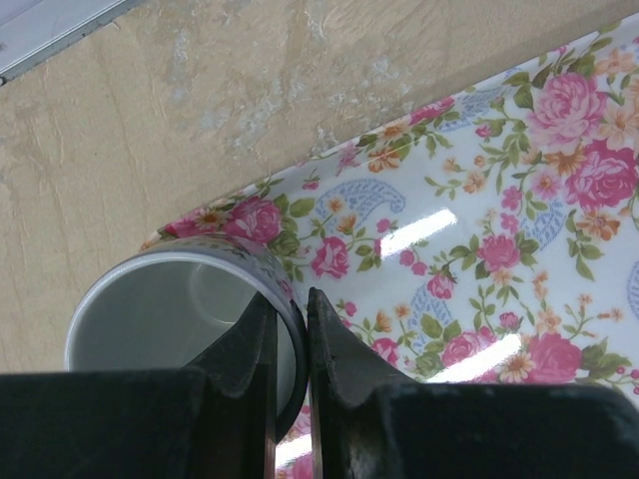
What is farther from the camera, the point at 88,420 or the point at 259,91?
the point at 259,91

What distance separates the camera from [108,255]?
21.1cm

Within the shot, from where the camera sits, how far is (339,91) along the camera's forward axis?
200mm

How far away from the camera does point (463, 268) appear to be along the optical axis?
0.202 m

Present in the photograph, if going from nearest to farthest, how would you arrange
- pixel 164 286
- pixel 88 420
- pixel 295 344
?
1. pixel 88 420
2. pixel 295 344
3. pixel 164 286

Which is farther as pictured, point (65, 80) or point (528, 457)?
point (65, 80)

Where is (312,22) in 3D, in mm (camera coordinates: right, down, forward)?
(-4, -98, 197)

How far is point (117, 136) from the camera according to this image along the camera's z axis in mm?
205

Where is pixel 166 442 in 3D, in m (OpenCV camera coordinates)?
(-0.011, 0.015, 0.030)

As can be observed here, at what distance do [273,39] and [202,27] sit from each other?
3.4cm

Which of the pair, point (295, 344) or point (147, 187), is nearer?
point (295, 344)

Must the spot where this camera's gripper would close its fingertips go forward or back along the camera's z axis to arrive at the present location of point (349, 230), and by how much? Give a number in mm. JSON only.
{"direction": "forward", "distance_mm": 55}

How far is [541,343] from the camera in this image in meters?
0.204

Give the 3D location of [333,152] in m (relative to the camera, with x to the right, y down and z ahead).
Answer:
(0.006, -0.037, 0.186)

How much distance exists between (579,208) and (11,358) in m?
0.290

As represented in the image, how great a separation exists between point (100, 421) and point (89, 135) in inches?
8.26

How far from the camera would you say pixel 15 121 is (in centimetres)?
20.7

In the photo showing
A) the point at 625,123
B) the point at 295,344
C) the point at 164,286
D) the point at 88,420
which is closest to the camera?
the point at 88,420

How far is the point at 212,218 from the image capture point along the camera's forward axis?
19.6 cm

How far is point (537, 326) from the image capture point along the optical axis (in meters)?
0.203

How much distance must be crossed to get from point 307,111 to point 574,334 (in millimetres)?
161

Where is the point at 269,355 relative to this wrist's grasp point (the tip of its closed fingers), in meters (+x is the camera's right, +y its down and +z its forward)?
(-0.001, -0.004, -0.057)

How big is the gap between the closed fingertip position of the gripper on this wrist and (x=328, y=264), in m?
0.060

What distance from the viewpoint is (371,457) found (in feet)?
0.110

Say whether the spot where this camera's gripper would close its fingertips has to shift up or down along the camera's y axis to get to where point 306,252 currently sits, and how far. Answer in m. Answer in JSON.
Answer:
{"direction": "up", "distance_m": 0.022}

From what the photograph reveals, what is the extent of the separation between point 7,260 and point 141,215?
0.077 metres

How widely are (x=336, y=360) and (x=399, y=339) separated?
129 millimetres
